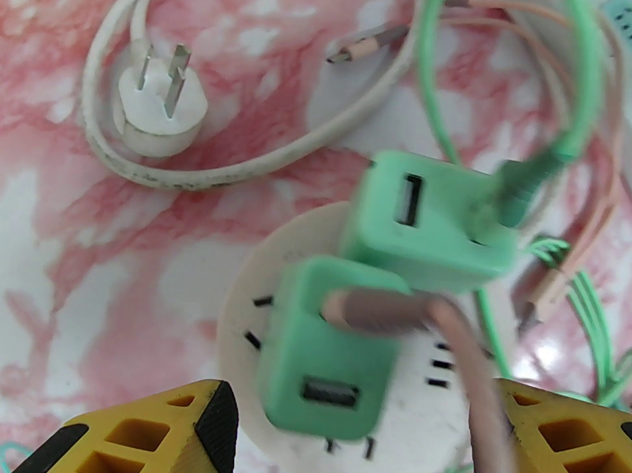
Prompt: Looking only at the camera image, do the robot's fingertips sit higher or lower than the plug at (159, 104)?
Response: lower

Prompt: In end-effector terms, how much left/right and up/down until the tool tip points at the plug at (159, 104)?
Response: left 2.3 inches / up 1.7 inches

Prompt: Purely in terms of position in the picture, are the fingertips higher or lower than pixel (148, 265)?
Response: lower

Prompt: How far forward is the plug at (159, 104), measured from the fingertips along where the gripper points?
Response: around 3.2 inches

